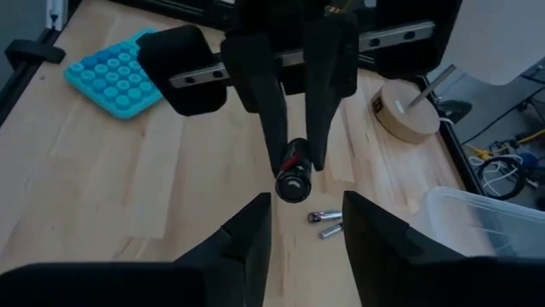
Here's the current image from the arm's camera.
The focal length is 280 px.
What's the distance to the black battery at <294, 186> from the camera position?
Options: 109 mm | 77 mm
=> 109 mm
To line the hand up with the black battery at <294, 186>, how far left or right, and how far up or down?
=> Left: 3 mm and up: 6 mm.
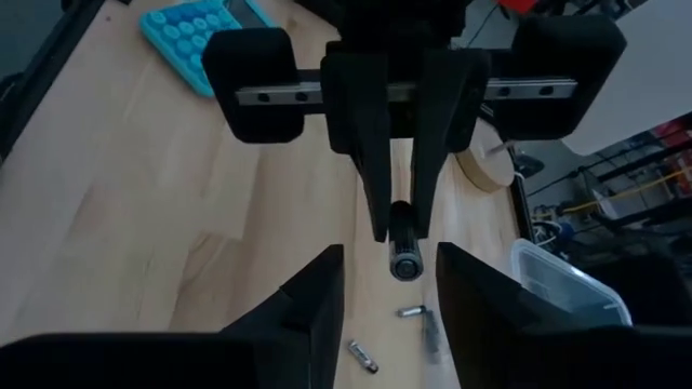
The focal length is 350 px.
What's the distance to the silvery-grey battery at <357, 350> from the camera position?
Options: 372 mm | 230 mm | 602 mm
=> 372 mm
To line the hand up with the silvery-grey battery at <357, 350>, how far left or right, and how far up or down?
Options: left: 3 mm and down: 228 mm | left: 3 mm and up: 228 mm
=> left: 3 mm and down: 228 mm
